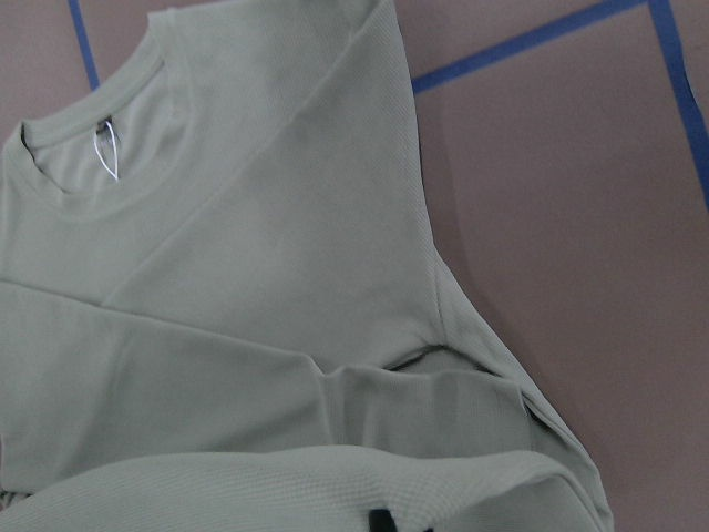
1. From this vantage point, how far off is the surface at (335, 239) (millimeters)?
354 mm.
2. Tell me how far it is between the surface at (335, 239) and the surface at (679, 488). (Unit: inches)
10.0 in.
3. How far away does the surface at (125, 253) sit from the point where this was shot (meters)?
0.418 m.
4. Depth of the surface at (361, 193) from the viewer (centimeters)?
34.6 cm.
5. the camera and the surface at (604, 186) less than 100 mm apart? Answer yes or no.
No.
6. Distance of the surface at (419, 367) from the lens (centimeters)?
34.1 cm.
